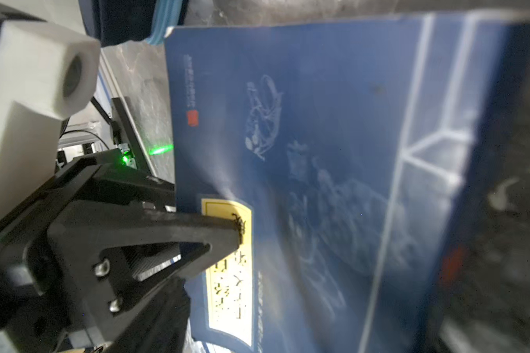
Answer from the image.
The yellow label at (x=231, y=274) lies roughly 6.7 centimetres from the fingertips.
